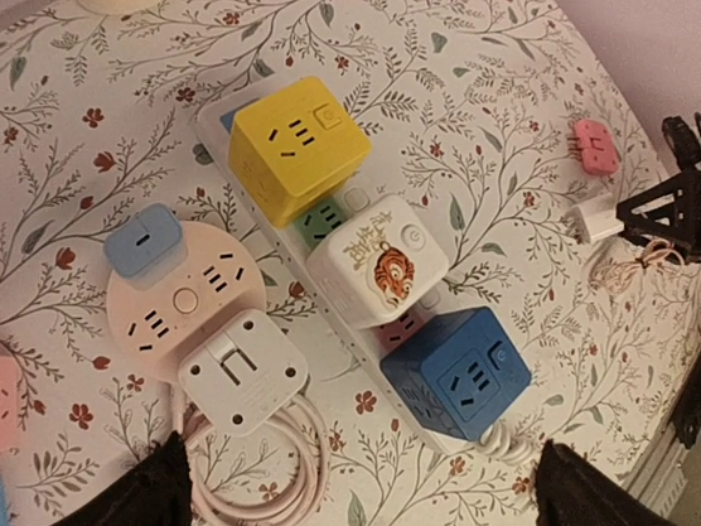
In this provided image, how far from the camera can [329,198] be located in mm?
287

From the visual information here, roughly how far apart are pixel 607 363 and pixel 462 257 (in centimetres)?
20.6

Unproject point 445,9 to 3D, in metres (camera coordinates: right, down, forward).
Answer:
(0.104, -0.279, 0.409)

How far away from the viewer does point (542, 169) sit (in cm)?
40.1

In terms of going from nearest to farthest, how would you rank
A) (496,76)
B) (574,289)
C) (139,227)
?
(139,227) → (574,289) → (496,76)

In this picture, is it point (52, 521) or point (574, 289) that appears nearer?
point (52, 521)

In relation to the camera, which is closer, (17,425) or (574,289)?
(17,425)

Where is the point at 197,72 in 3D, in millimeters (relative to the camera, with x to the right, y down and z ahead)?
(-123, -151, 305)

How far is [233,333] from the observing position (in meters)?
0.235

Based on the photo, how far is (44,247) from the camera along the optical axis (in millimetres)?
245

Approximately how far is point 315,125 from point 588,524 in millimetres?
217

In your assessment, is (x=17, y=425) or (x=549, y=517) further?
(x=17, y=425)

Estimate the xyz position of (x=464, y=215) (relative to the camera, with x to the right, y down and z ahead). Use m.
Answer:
(0.097, -0.041, 0.357)

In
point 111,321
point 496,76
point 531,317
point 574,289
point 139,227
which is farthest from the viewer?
point 496,76

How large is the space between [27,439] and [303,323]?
214 mm

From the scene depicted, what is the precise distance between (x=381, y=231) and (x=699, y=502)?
2.044 ft

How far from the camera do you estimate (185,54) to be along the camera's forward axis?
0.305 metres

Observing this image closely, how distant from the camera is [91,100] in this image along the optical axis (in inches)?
10.75

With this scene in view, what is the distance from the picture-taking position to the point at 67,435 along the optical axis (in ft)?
0.743

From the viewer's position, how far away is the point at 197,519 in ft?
0.797

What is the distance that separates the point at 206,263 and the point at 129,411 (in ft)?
0.369

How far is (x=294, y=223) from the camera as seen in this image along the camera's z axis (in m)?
0.275

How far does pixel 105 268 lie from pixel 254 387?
0.133m
